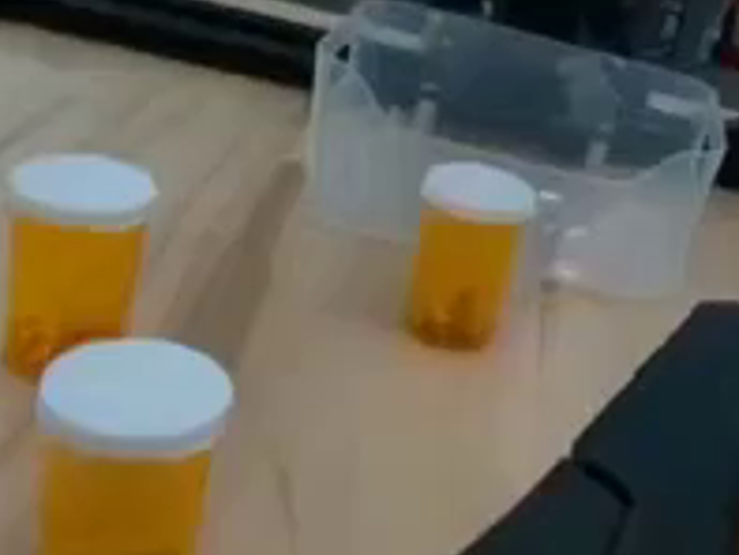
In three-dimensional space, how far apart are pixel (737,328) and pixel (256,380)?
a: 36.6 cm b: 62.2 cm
a

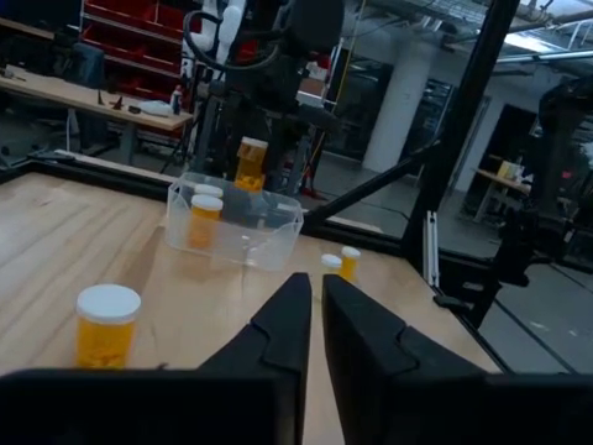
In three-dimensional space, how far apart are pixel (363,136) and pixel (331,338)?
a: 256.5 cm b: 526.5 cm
b

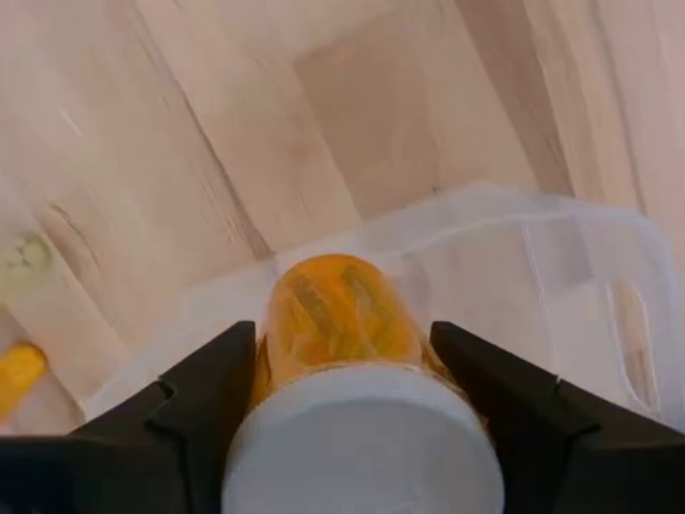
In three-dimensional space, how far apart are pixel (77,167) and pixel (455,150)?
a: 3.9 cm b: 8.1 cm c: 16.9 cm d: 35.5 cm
c

